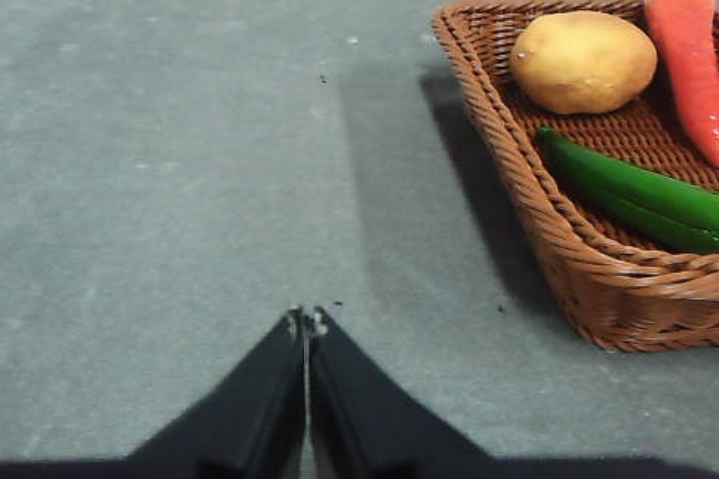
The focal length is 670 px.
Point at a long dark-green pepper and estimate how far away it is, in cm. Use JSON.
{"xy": [658, 197], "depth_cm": 31.0}
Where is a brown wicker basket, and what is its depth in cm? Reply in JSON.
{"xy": [562, 229], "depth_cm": 25.3}
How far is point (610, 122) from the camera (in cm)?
42.2
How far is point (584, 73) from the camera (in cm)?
38.8
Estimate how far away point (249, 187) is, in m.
0.380
